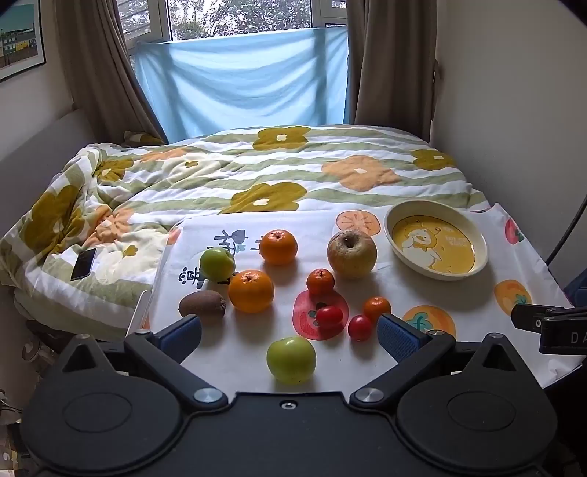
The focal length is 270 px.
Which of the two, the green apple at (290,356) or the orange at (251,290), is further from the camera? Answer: the orange
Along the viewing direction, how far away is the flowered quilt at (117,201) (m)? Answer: 0.961 m
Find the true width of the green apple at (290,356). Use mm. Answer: 53 mm
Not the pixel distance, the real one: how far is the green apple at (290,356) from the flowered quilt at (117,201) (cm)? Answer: 104.5 cm
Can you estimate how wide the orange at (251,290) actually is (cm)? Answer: 6.0 cm
